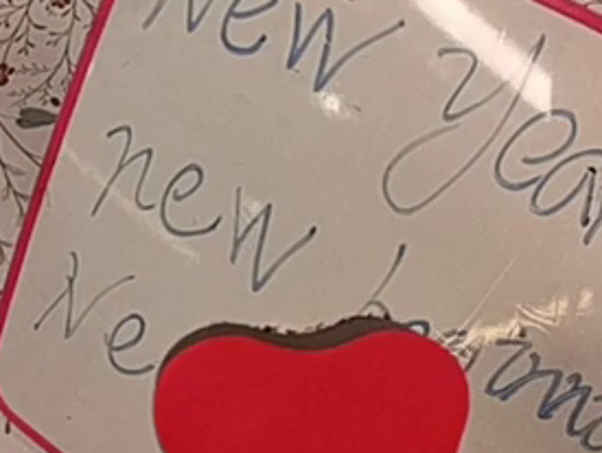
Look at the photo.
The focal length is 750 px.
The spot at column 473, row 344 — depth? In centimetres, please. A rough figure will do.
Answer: Close to 25 cm.
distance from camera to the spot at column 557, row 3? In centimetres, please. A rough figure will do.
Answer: Its depth is about 22 cm.
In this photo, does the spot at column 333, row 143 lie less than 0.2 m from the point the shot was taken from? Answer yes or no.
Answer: no
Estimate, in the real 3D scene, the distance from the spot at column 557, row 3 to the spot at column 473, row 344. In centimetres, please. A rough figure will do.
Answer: About 12 cm, straight-line.
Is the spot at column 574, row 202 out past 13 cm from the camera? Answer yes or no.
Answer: yes
